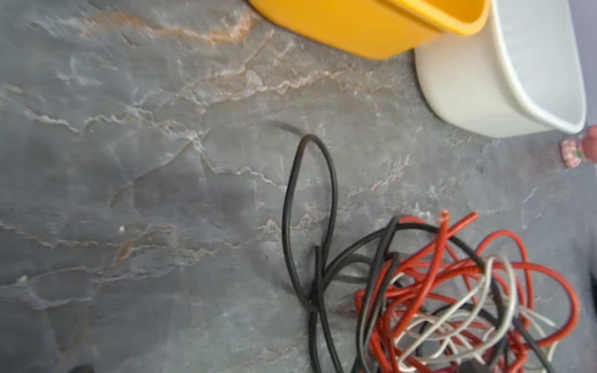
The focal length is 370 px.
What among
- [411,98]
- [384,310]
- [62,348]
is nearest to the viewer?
[62,348]

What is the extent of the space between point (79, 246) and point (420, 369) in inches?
5.76

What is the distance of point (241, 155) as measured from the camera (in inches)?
7.05

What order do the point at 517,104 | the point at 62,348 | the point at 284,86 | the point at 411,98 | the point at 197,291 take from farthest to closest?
the point at 411,98
the point at 517,104
the point at 284,86
the point at 197,291
the point at 62,348

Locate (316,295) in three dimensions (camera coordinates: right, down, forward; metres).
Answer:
(0.008, 0.051, 0.191)

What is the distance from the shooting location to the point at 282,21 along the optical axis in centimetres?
19.4

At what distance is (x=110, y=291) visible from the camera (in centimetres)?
13.3

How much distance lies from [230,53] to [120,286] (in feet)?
0.369

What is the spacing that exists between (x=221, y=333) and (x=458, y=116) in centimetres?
22.3

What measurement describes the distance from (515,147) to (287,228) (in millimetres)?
314

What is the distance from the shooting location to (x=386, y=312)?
0.176 metres

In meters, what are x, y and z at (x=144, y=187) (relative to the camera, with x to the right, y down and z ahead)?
(-0.062, 0.000, 0.146)

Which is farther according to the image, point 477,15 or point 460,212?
point 460,212

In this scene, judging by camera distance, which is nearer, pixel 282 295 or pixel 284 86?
pixel 282 295

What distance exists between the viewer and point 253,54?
7.57 inches

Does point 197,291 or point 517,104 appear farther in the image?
point 517,104

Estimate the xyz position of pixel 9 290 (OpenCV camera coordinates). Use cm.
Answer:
(-9.3, 3.1, 11.4)

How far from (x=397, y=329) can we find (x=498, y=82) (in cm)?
16.4

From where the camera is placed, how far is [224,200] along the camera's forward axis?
0.556ft

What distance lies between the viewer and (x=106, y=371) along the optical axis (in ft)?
0.424

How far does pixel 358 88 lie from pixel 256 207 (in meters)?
0.111

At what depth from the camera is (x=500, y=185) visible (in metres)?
0.361

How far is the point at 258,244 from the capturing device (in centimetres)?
17.8
